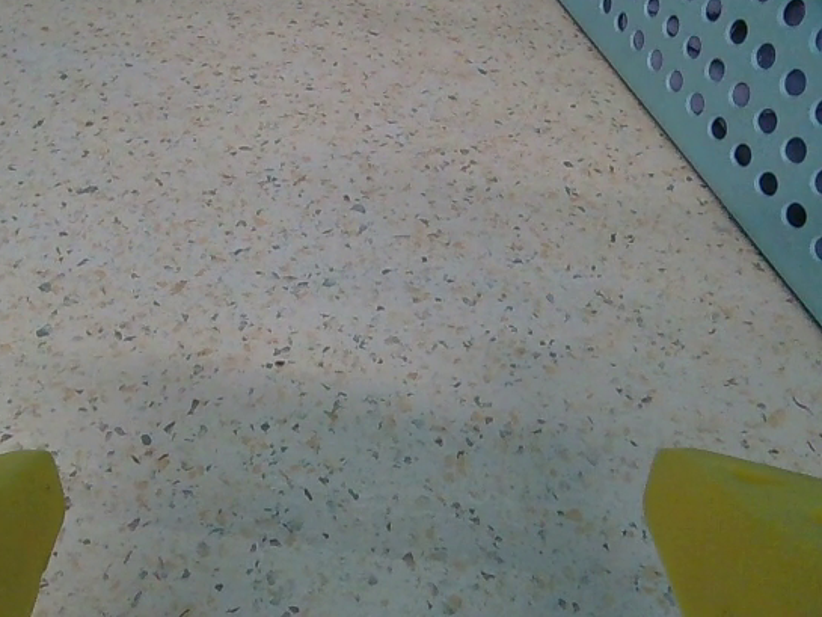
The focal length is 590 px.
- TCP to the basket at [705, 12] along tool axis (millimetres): 168
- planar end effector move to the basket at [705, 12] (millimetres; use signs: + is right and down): (132, -59)
